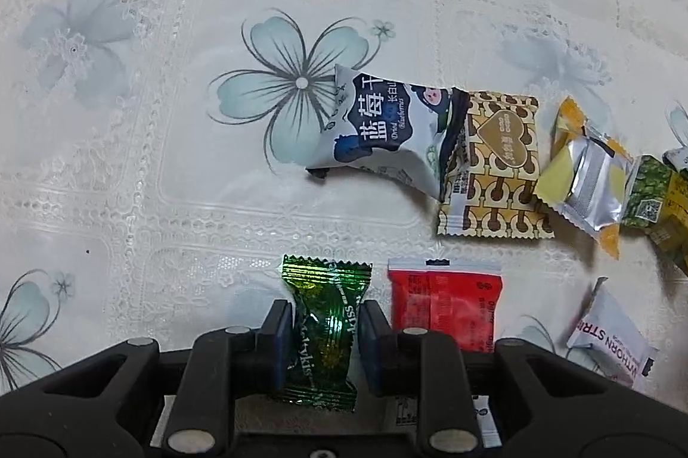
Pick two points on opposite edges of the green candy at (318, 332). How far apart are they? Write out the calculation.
Real span ≈ 5.4 cm
Opposite edges: (310, 407), (327, 259)
Span in the image = √((327 − 310)² + (407 − 259)²) = 149 px
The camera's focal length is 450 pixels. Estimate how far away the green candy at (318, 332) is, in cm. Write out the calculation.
Distance = focal length × real span / span in the image = 450 × 5.4 / 149 = 16.3 cm
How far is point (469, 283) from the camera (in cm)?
16.8
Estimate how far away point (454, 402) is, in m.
0.072
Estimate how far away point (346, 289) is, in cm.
15.5
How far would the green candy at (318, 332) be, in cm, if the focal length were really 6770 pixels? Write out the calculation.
Distance = focal length × real span / span in the image = 6770 × 5.4 / 149 = 245.4 cm
